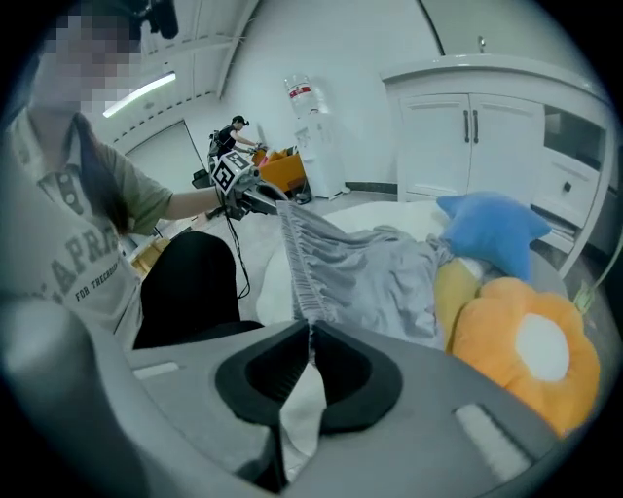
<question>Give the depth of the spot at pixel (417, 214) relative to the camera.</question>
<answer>0.50 meters</answer>
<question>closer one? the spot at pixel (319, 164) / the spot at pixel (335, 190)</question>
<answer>the spot at pixel (319, 164)</answer>
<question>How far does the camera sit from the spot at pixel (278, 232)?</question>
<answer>1.26 meters</answer>
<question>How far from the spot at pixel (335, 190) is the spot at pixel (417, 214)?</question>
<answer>1.15 meters</answer>
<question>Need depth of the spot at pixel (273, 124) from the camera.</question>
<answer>1.73 meters</answer>
